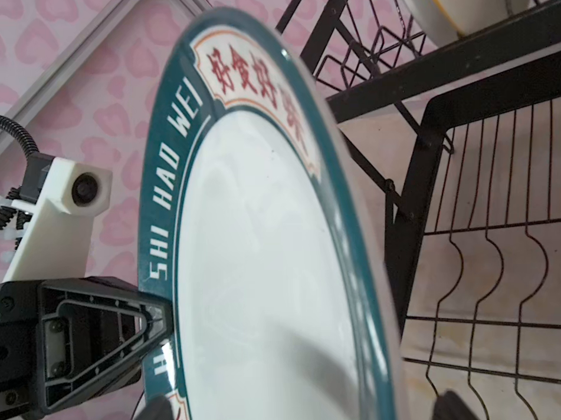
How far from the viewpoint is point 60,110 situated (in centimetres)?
65.6

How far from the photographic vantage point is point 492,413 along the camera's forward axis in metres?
0.299

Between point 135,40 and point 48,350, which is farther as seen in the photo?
point 135,40

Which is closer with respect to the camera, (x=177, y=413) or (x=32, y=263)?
(x=177, y=413)

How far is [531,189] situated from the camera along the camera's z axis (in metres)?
0.367

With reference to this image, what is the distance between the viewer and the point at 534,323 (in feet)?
0.991

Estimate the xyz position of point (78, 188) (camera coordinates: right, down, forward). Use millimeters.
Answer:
(-128, -13, 257)

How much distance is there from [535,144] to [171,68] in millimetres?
382

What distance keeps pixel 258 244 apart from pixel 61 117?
2.111ft

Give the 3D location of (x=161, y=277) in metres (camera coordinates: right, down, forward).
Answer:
(-0.063, 0.033, 0.217)

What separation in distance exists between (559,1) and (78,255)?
0.960 ft

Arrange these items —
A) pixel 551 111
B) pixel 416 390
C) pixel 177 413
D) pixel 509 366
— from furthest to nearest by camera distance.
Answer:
1. pixel 551 111
2. pixel 416 390
3. pixel 509 366
4. pixel 177 413

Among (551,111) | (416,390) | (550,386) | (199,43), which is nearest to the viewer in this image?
(199,43)

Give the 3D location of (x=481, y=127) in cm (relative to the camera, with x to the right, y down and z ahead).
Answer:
(23.8, -9.2, 45.2)

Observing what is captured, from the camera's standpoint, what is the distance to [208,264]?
17.9 centimetres

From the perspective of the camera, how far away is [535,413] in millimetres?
280

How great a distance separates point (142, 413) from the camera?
3.64 inches

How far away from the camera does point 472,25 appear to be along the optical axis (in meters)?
0.167

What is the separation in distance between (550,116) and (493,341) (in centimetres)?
23.2

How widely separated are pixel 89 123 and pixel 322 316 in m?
0.684

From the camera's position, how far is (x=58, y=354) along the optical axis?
0.227 m

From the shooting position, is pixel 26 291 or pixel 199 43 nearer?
pixel 199 43

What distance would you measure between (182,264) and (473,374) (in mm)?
254
